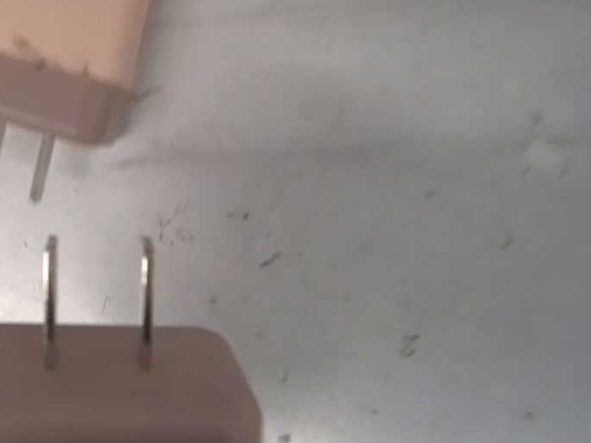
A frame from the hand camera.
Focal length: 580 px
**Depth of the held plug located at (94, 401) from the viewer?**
0.068 m

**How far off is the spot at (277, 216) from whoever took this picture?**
0.145 m

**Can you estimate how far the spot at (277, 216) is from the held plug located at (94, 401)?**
0.082 m

